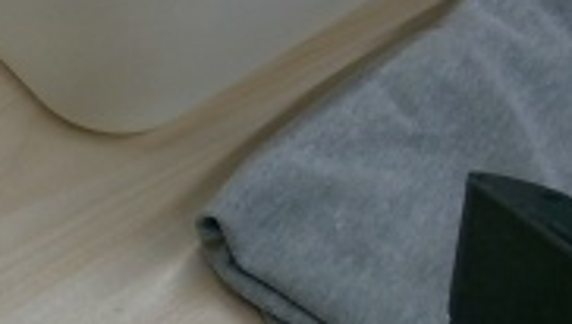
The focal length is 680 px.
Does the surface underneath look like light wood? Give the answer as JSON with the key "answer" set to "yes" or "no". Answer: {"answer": "yes"}
Farther one, the point at (7, 108) or the garment at pixel (561, 146)? Answer: The garment at pixel (561, 146).
What's the camera's distance to the point at (369, 121) (centimeters)? Answer: 22.1cm.
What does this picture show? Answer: A folded grey cloth lies on a pale wooden surface, with a smooth, light-coloured object with a rounded corner at the upper left and a dark gripper part at the lower right.
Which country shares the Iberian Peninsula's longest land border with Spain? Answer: Portugal
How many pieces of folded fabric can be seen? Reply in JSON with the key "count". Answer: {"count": 1}
